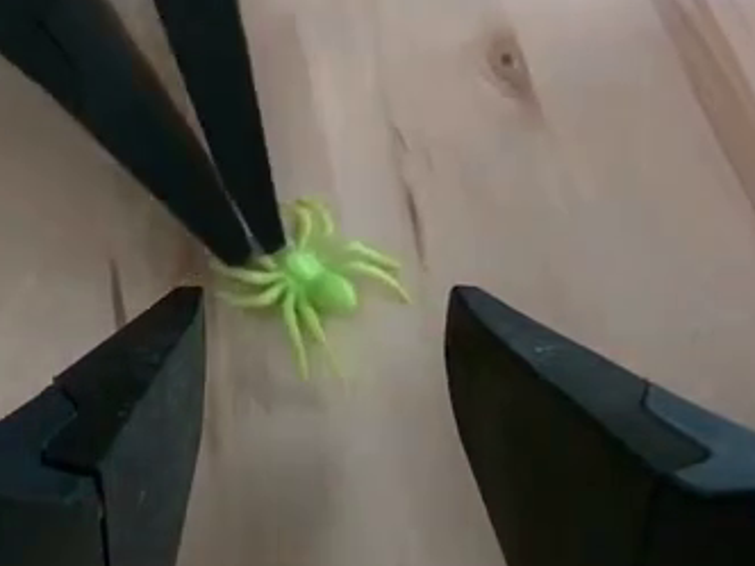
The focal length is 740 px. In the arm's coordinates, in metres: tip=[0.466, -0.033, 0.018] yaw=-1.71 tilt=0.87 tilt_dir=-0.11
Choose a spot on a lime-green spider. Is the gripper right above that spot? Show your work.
Lime-green spider: pixel (301, 278)
Where the gripper would land: (339, 366)
Gap right in the image ≈ -0.006 m
Gap up in the image ≈ 0.015 m
Image right, in the arm's axes = (cos(yaw), sin(yaw)) = (cos(-1.71), sin(-1.71)) = (-0.139, -0.990)
Image up, in the arm's axes = (-sin(yaw), cos(yaw)) = (0.990, -0.139)
Move = gap right * image right + gap up * image up = -0.006 * (-0.139, -0.990) + 0.015 * (0.990, -0.139) = (0.016, 0.004) m
Target = tip + move = (0.466, -0.033) + (0.016, 0.004) = (0.482, -0.029) m
Length of the move = sqrt(0.016^2 + 0.004^2) = 0.016 m
Lined up (within 0.02 m)? 0.016 < 0.02, so yes
